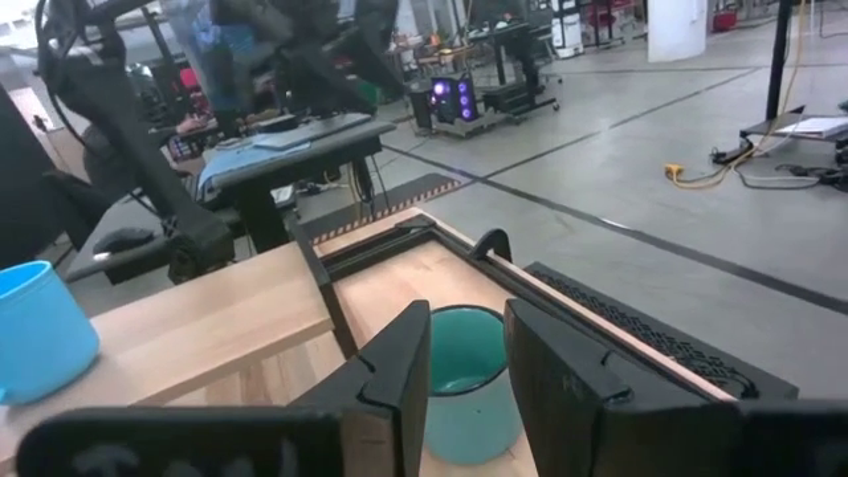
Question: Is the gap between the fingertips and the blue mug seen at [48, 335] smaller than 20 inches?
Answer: yes

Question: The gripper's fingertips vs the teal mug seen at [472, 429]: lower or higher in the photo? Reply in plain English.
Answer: The gripper's fingertips are higher in the photo.

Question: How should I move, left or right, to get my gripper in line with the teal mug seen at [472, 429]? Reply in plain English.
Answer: To reach the teal mug seen at [472, 429], the hand has to go right.

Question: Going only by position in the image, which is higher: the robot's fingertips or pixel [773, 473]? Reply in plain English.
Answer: The robot's fingertips are higher in the image.

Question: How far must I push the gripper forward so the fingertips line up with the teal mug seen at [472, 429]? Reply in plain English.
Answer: Only counting the approach direction, the teal mug seen at [472, 429] is forward of the fingertip plane by 17.1 centimetres.

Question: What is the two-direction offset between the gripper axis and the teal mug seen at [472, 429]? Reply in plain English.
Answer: The alignment correction needed for the teal mug seen at [472, 429] in the end effector's frame is 2.6 centimetres right and 20.6 centimetres down.

